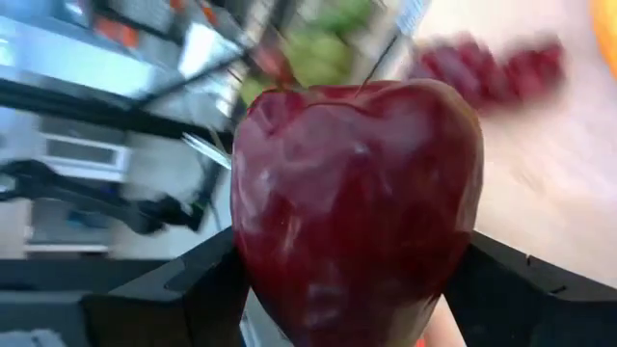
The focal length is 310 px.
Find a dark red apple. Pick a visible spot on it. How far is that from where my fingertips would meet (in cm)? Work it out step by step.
Where the fingertips would meet: pixel (340, 228), depth ≈ 10.9 cm
Dark red apple: pixel (357, 173), depth ≈ 5.9 cm
Forward = object depth − fingertip depth = 5.9 − 10.9 = -5.0 cm
Right of the fingertips ≈ -0.2 cm
Down from the fingertips ≈ -1.9 cm
Distance = √(forward² + right² + down²) = √((-5.0)² + (-0.2)² + (-1.9)²) = 5.4 cm
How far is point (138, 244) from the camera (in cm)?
406.4
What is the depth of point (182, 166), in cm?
366.0
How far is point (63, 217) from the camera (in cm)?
432.1
